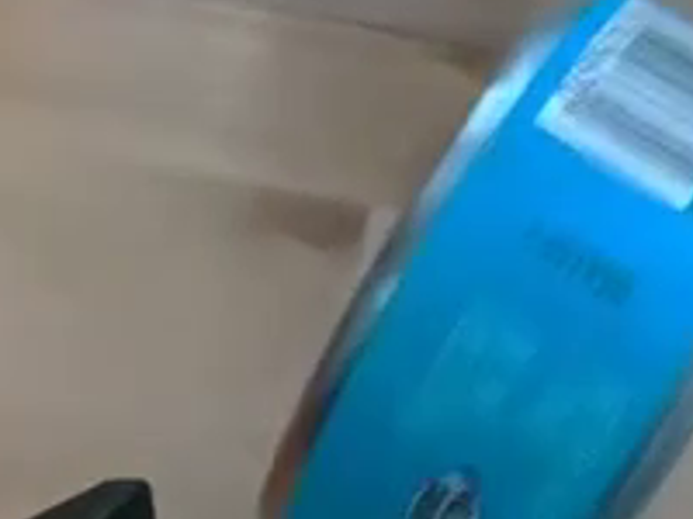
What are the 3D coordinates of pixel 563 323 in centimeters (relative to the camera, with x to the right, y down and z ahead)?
(2.0, 0.6, 10.4)

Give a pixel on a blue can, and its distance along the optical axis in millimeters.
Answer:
(538,320), 105 millimeters

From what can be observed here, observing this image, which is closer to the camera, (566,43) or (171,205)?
(566,43)

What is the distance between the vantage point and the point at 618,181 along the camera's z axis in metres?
0.107

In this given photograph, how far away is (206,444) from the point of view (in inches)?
7.37

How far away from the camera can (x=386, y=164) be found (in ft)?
0.637

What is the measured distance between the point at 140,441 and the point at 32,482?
0.061ft

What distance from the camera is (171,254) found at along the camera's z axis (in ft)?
0.635

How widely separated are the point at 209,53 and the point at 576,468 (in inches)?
4.68

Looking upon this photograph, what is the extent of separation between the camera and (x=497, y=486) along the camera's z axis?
10.7 cm

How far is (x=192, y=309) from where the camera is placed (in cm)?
19.2

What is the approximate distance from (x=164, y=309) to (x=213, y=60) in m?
0.044

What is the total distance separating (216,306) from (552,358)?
0.316 feet

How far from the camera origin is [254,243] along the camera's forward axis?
0.193 metres

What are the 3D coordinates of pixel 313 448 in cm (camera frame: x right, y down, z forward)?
(-0.3, 1.9, 11.3)

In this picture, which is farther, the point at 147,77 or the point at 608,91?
the point at 147,77

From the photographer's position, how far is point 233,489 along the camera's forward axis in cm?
18.6
